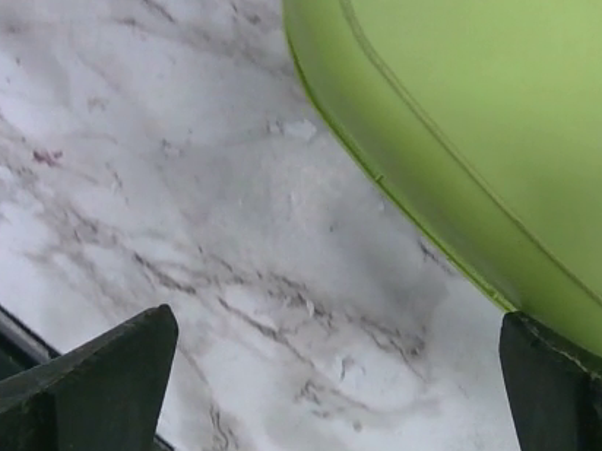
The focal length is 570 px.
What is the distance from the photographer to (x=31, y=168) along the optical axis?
255mm

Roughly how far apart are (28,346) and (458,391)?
0.652ft

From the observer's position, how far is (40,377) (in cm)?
10.5

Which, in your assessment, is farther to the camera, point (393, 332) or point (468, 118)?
point (393, 332)

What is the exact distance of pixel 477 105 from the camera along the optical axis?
0.379 ft

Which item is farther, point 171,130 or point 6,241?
point 6,241

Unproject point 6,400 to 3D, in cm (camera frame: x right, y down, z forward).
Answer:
(-4.7, 2.8, 9.4)

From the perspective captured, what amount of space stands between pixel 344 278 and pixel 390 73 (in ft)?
0.387

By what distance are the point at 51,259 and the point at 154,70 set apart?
0.097m

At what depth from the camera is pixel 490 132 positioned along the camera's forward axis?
115mm

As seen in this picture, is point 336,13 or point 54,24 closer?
point 336,13

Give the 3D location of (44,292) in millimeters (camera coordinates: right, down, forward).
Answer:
(-115, 31, 267)

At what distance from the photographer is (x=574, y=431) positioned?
9.2cm

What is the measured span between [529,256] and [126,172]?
175mm

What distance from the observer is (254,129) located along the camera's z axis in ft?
0.723

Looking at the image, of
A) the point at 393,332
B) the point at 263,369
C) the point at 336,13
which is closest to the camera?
the point at 336,13

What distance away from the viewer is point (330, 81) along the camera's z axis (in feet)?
0.393

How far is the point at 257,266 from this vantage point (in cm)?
23.2

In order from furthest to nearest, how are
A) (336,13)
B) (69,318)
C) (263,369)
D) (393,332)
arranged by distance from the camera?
(69,318) > (263,369) > (393,332) > (336,13)

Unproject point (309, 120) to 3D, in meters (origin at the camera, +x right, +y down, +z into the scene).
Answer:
(0.003, -0.038, 0.213)

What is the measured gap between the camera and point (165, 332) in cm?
14.9

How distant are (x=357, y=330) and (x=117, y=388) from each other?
0.397ft

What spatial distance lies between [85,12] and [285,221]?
0.112 meters
